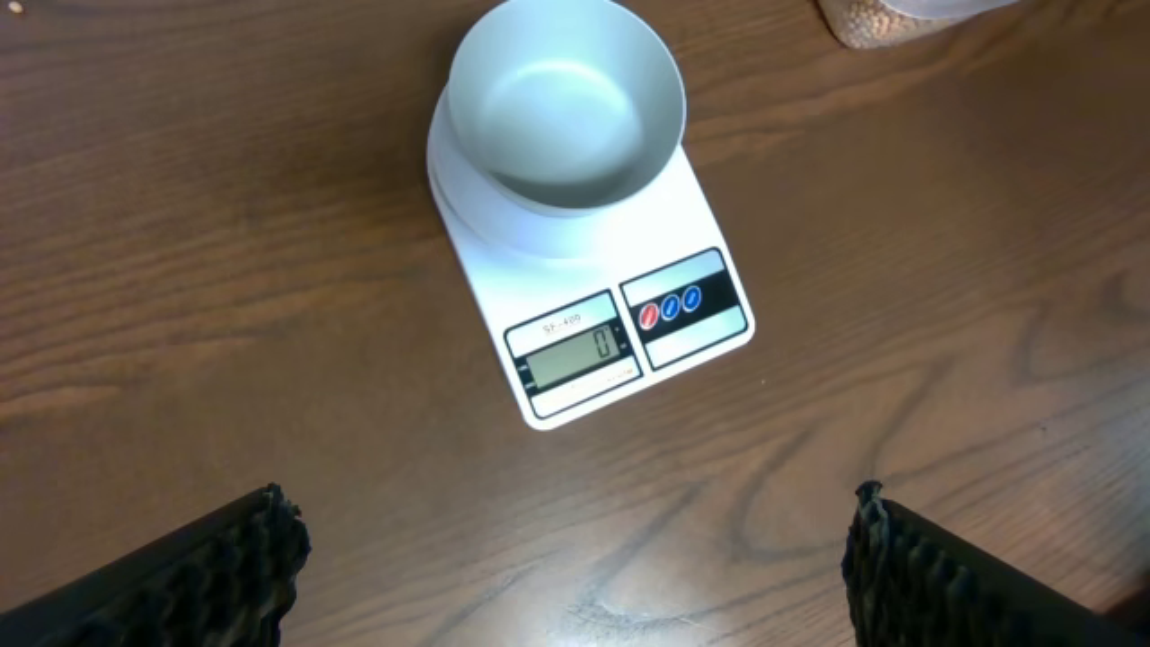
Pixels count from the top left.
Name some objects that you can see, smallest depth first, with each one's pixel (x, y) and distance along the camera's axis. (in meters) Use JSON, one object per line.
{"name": "light gray bowl", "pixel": [568, 106], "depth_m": 0.337}
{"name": "white digital kitchen scale", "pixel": [583, 315], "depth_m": 0.339}

